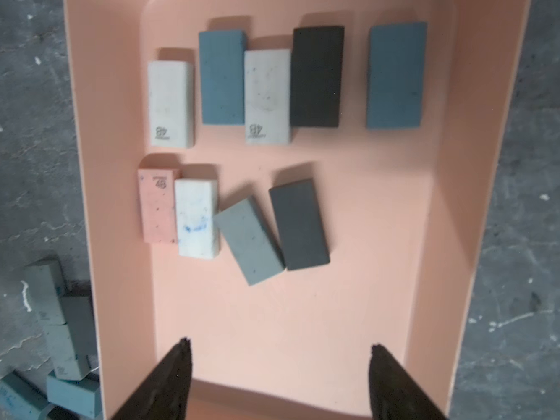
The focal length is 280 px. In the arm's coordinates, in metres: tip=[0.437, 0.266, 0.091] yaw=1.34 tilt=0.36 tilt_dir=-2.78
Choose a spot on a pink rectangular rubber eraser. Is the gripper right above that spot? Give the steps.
Pink rectangular rubber eraser: pixel (156, 181)
Going straight down, the gripper lands at: (309, 272)
Error right in the picture ≈ -0.094 m
Error up in the picture ≈ 0.046 m
Picture right, in the arm's axes = (cos(yaw), sin(yaw)) = (cos(1.34), sin(1.34)) = (0.229, 0.973)
Picture up, in the arm's axes = (-sin(yaw), cos(yaw)) = (-0.973, 0.229)
Move = error right · picture right + error up · picture up = -0.094 · (0.229, 0.973) + 0.046 · (-0.973, 0.229) = (-0.066, -0.081) m
Target = tip + move = (0.437, 0.266) + (-0.066, -0.081) = (0.371, 0.185) m
Length of the move = √((-0.066)² + (-0.081)²) = 0.104 m
Lined up (within 0.02 m)? 0.104 ≥ 0.02, so no
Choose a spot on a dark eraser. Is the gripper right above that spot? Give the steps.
Dark eraser: pixel (315, 41)
Going straight down, the gripper lands at: (309, 272)
Error right in the picture ≈ 0.000 m
Error up in the picture ≈ 0.113 m
Picture right, in the arm's axes = (cos(yaw), sin(yaw)) = (cos(1.34), sin(1.34)) = (0.229, 0.973)
Picture up, in the arm's axes = (-sin(yaw), cos(yaw)) = (-0.973, 0.229)
Move = error right · picture right + error up · picture up = 0.000 · (0.229, 0.973) + 0.113 · (-0.973, 0.229) = (-0.110, 0.026) m
Target = tip + move = (0.437, 0.266) + (-0.110, 0.026) = (0.327, 0.292) m
Length of the move = √((-0.110)² + 0.026²) = 0.113 m
Lined up (within 0.02 m)? 0.113 ≥ 0.02, so no
